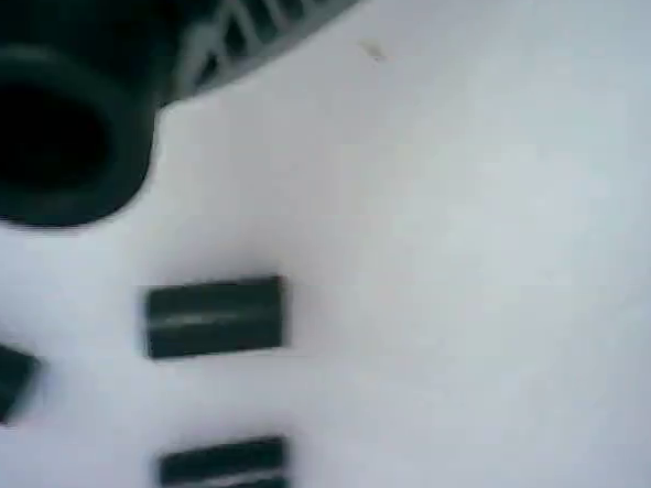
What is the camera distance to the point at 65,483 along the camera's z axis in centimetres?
22.2

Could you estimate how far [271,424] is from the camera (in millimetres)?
231

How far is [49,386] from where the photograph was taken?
0.24 metres

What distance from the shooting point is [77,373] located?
23.8 centimetres

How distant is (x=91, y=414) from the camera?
0.23 m

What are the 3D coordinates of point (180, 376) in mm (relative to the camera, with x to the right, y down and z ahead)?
(-69, 63, 238)

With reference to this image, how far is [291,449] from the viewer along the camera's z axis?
8.91 inches

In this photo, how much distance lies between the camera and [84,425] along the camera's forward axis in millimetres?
230

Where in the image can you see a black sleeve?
(44, 141)

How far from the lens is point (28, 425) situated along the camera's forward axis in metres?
0.23

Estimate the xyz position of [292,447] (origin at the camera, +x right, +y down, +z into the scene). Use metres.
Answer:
(-0.015, 0.093, 0.227)
